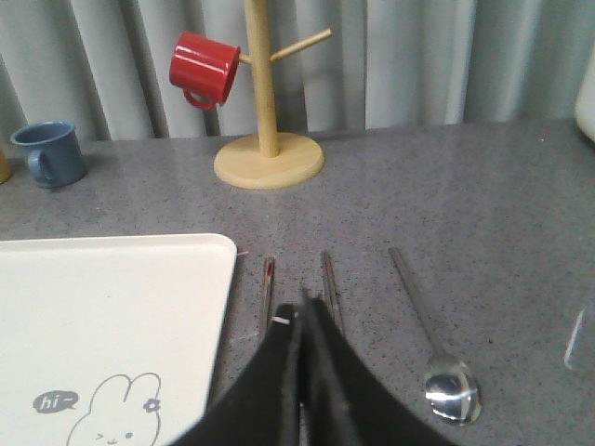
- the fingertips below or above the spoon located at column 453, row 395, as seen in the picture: Above
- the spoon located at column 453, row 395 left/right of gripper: Right
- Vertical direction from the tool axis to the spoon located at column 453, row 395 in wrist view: Down
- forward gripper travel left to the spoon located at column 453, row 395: 6.1 inches
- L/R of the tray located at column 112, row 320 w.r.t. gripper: Left
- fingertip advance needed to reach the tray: 9.3 inches
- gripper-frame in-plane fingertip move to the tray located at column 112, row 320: Left 6.3 inches; down 6.0 inches
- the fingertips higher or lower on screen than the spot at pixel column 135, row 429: Higher
